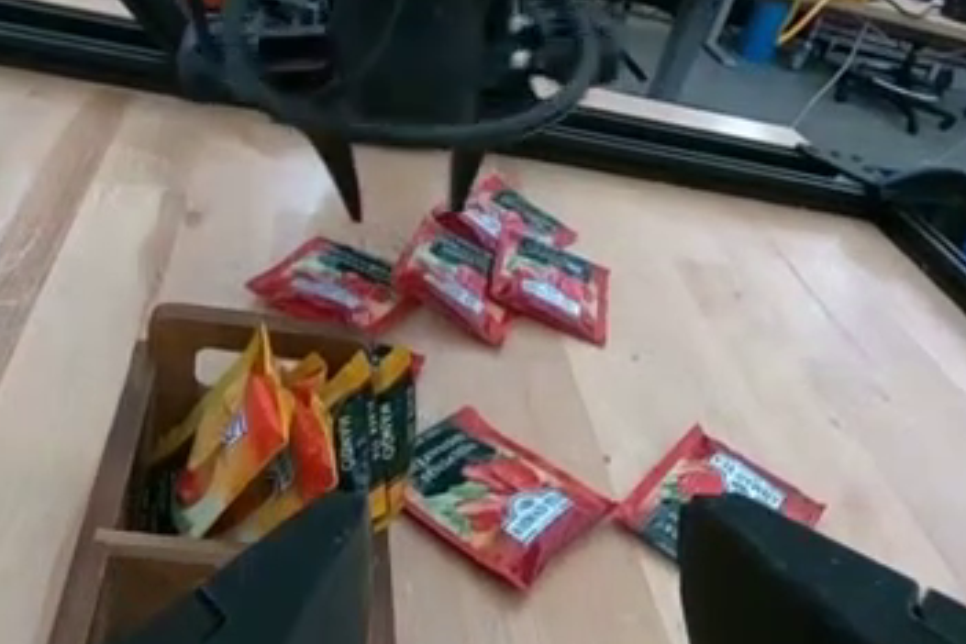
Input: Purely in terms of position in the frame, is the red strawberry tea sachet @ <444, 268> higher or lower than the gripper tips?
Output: higher
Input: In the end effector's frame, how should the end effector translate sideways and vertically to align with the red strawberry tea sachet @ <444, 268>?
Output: left by 0.9 cm; down by 6.1 cm
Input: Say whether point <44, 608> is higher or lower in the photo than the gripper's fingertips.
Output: lower
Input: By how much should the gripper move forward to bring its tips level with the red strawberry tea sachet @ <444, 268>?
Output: 34.0 cm
